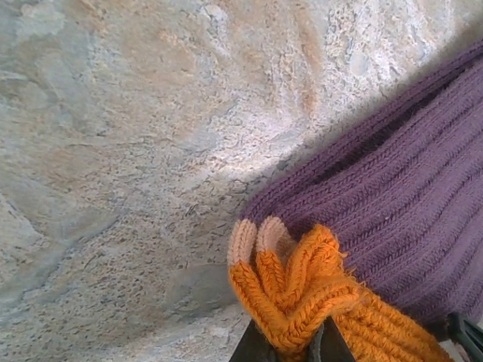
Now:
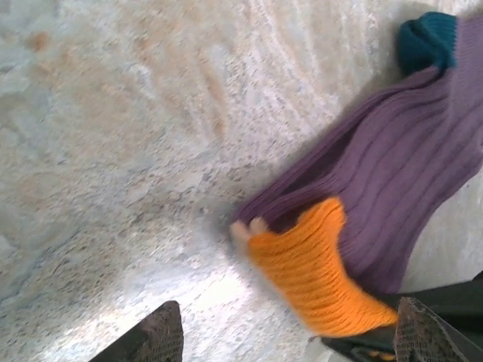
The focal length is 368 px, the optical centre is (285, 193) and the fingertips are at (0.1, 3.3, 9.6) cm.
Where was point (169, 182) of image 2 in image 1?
[235, 168]
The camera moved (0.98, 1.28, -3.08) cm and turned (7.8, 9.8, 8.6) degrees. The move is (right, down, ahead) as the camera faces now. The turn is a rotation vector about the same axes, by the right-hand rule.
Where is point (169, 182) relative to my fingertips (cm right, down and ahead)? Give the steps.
Match in image 1: (235, 168)
Lens distortion: small
Without the rotation = (235, 168) rotated by (-7.8, -9.8, -8.6) degrees = (169, 231)
Parallax in y = 231 - 182 = 49 px
Pixels from centre = 231 - 193 = 38 px
Depth = (focal length * move down - pixels from centre * move ahead) / parallax = (368 * 1.28 - 38 * (-3.08)) / 49 = (471.04 - (-117.04)) / 49 = 588.08 / 49 = 12.0 cm
Right of the camera = (x - centre x) * depth / focal length = (169 - 285) * 12.0 / 368 = -3.8 cm
Down from the camera = (y - centre y) * depth / focal length = (182 - 193) * 12.0 / 368 = -0.4 cm
From the fingertips = (right, down, depth) - fingertips = (-3.8, -0.4, 12.0) - (0.1, 3.3, 9.6) = (-3.9, -3.7, 2.4) cm
Is that point where the fingertips would close? no
